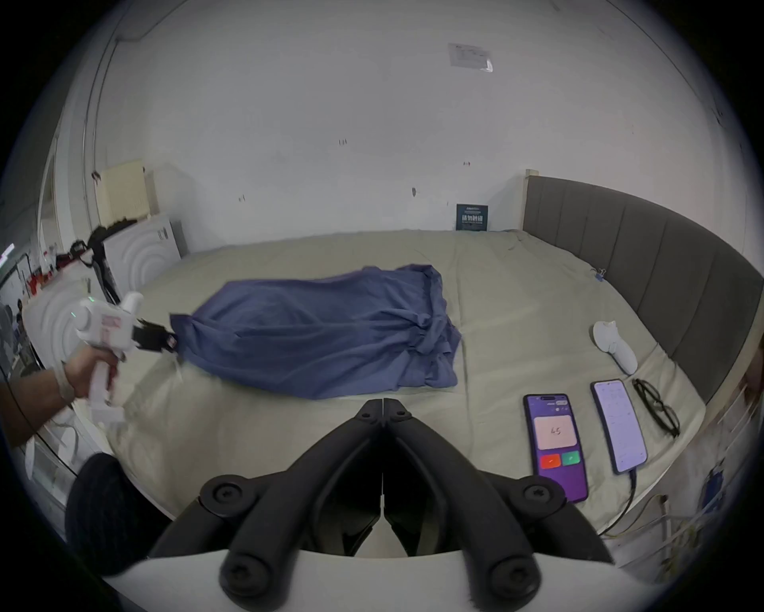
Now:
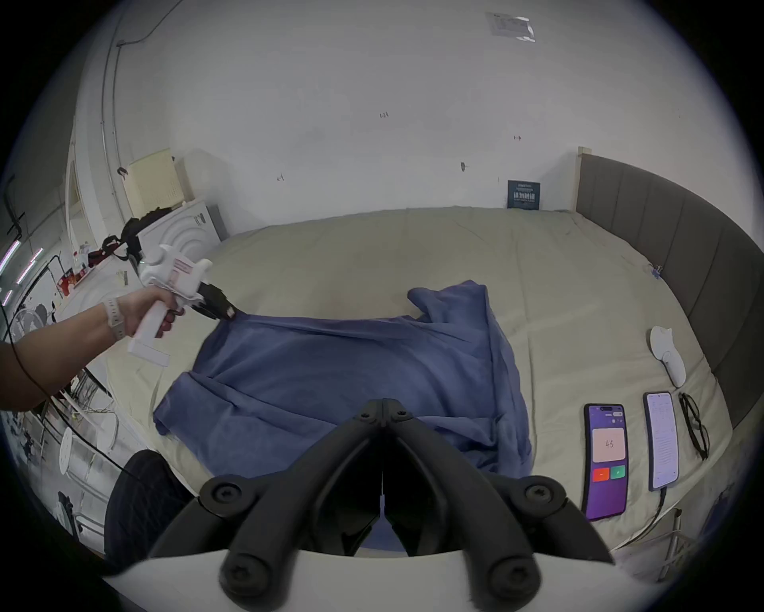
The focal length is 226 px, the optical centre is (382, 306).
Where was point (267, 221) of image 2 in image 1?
[227, 241]
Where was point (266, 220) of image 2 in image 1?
[226, 240]
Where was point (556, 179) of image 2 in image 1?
[504, 201]
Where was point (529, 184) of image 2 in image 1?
[477, 207]
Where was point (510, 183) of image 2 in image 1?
[458, 207]
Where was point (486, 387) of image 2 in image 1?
[417, 381]
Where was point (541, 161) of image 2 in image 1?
[489, 185]
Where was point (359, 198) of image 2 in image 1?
[314, 221]
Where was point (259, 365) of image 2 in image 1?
[208, 368]
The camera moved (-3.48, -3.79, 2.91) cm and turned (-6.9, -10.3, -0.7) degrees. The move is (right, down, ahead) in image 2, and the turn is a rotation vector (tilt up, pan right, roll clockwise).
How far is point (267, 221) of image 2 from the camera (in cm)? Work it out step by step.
Same point in image 1: (227, 241)
Lens distortion: too large to triangulate
Depth ≈ 126.9 cm
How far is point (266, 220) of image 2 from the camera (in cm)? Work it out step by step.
Same point in image 1: (226, 240)
Lens distortion: too large to triangulate
Depth ≈ 126.8 cm
